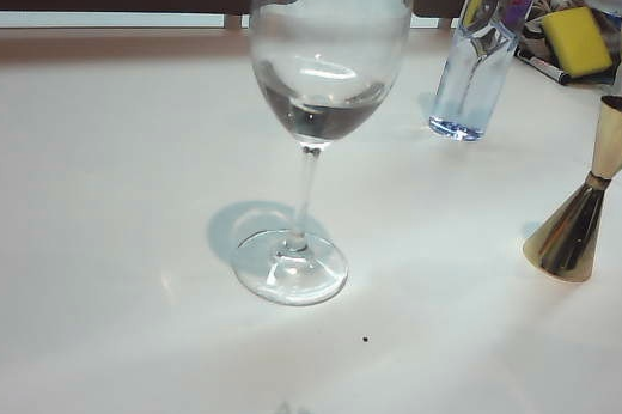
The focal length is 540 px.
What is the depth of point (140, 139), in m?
0.442
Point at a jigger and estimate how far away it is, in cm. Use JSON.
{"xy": [563, 243], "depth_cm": 38.8}
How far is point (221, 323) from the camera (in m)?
0.297
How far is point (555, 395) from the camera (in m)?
0.300
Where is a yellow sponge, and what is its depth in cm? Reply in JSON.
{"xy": [571, 30], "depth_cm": 80.3}
